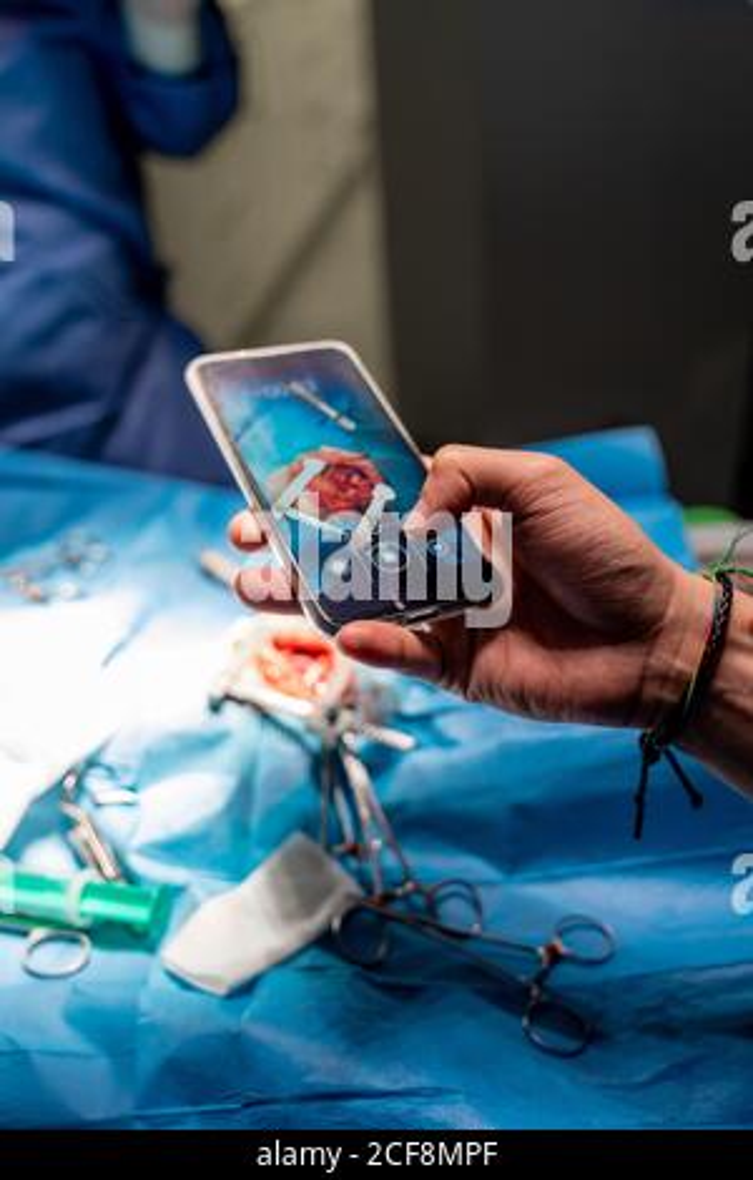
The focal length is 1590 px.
How far does the white gauze pad at (262, 920) lie from the point of view of this shot? Answer in a sentence.
I'd estimate 69.2 cm.
How far does the surface at (490, 812) lie from the point of view of this shot? Answer in a sentence.
I'd estimate 75.0 cm.
How far does the surface at (335, 972) lie from the point of view of this shot? Answer in a sentence.
I'd estimate 68.5 cm.
